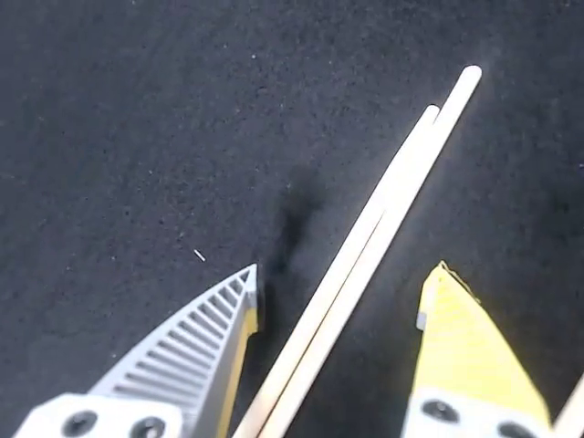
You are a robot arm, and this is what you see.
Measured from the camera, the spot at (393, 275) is 14.0 cm away.
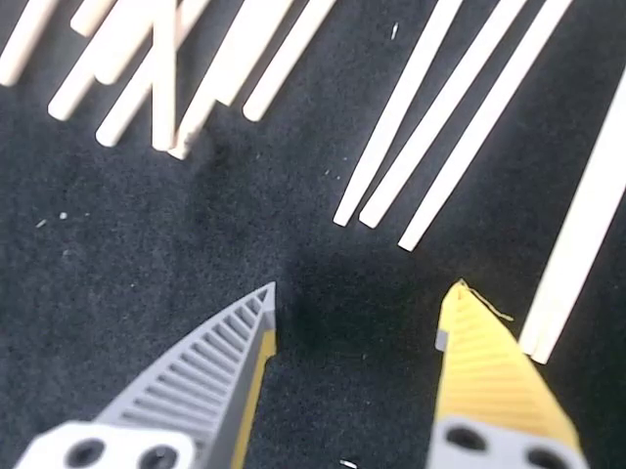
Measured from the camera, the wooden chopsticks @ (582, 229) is 12.9 cm away.
